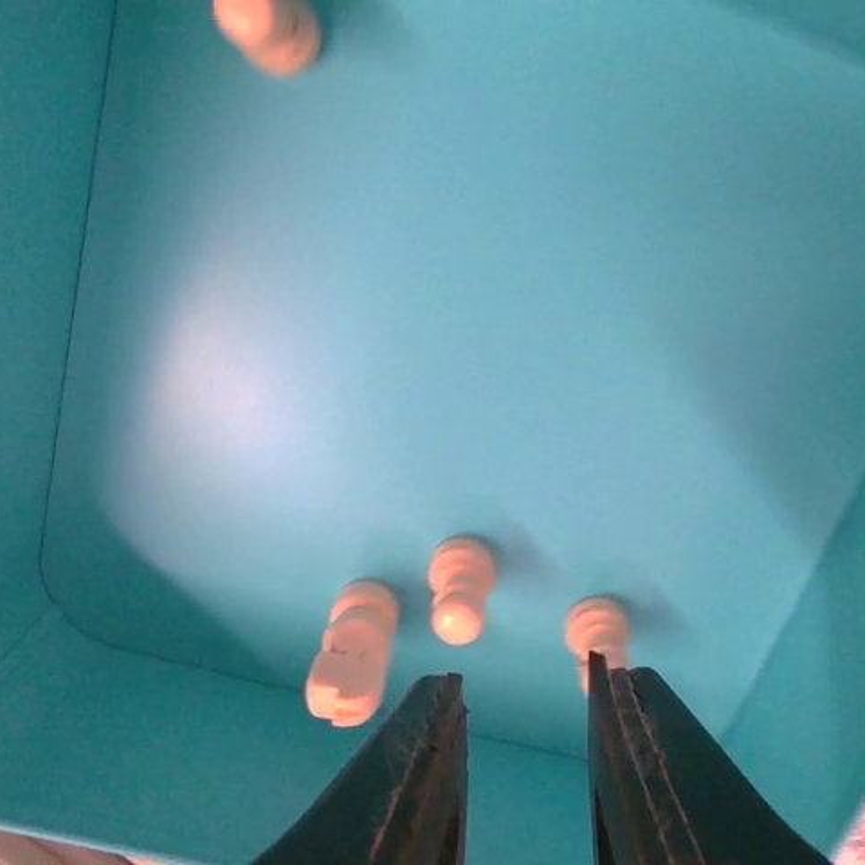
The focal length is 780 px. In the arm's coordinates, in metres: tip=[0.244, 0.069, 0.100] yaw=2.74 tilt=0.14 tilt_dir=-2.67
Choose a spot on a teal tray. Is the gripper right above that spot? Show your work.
Teal tray: pixel (665, 289)
Going straight down, the gripper lands at: (513, 454)
Error right in the picture: about 0.034 m
Error up in the picture: about 0.037 m
Picture right, in the arm's axes = (cos(yaw), sin(yaw)) = (cos(2.74), sin(2.74)) = (-0.920, 0.391)
Picture up, in the arm's axes = (-sin(yaw), cos(yaw)) = (-0.391, -0.920)
Move = error right * picture right + error up * picture up = 0.034 * (-0.920, 0.391) + 0.037 * (-0.391, -0.920) = (-0.046, -0.021) m
Goal = tip + move = (0.244, 0.069) + (-0.046, -0.021) = (0.198, 0.048) m
Length of the move = sqrt((-0.046)^2 + (-0.021)^2) = 0.051 m
Lined up (within 0.02 m)? 0.051 >= 0.02, so no
